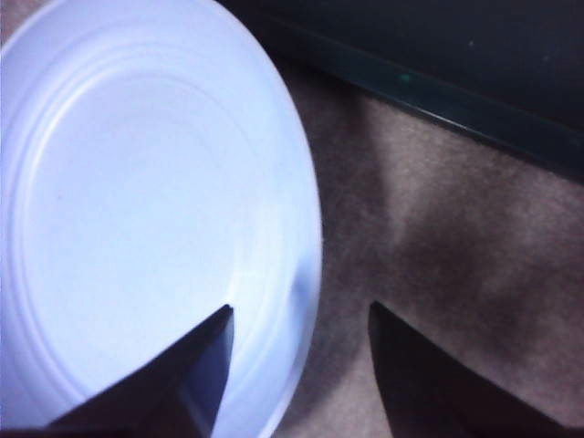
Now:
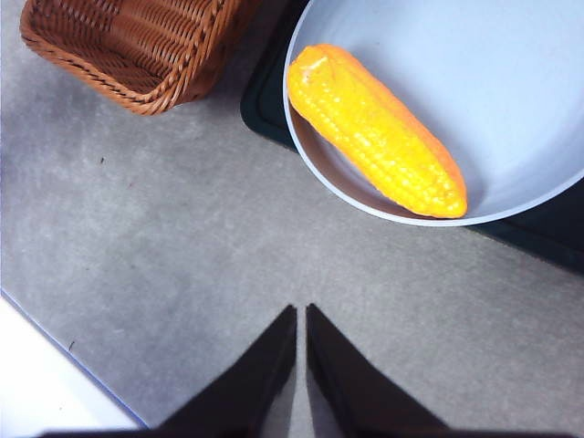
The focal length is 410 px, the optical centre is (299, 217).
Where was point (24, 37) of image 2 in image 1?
out of view
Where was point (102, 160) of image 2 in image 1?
out of view
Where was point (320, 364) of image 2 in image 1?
on the gripper
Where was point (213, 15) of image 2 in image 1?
out of view
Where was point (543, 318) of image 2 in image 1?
out of view
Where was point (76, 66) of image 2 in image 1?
out of view
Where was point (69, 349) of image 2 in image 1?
out of view
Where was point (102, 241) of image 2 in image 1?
out of view
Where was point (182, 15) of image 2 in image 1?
out of view
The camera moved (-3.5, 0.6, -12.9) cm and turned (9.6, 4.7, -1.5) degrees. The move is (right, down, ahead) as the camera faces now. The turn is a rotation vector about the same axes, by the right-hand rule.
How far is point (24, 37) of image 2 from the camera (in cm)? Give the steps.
In image 1: out of view, so can't triangulate
Depth ≈ 32.0 cm
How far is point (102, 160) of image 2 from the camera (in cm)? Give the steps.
In image 1: out of view, so can't triangulate
Depth ≈ 36.0 cm
